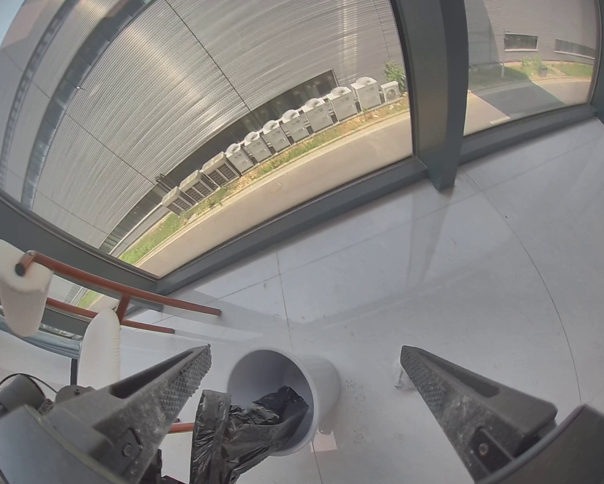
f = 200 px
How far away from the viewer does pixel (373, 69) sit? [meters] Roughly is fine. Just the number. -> 0.43
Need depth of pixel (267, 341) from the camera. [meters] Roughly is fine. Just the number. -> 0.64
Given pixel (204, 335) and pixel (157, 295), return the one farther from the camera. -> pixel (204, 335)
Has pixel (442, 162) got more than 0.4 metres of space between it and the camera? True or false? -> true
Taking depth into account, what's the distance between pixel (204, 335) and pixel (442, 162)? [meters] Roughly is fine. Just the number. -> 1.09
